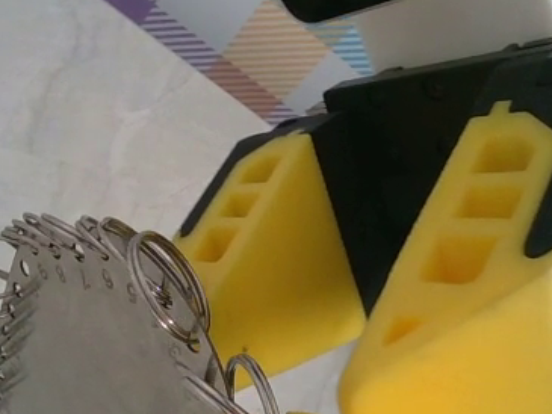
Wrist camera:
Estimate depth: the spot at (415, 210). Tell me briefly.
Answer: Somewhere near 162 mm.
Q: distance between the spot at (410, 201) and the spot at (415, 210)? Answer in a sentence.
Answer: It comes to 3 mm.
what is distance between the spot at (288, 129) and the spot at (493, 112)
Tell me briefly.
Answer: ~58 mm
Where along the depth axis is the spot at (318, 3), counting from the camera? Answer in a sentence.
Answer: It's about 147 mm away.
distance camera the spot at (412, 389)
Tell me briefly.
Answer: About 85 mm from the camera.
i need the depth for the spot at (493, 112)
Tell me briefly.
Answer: Roughly 112 mm from the viewpoint.
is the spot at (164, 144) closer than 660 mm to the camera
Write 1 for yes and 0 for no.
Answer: 1
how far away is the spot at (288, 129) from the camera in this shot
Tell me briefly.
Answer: 156 mm, roughly.
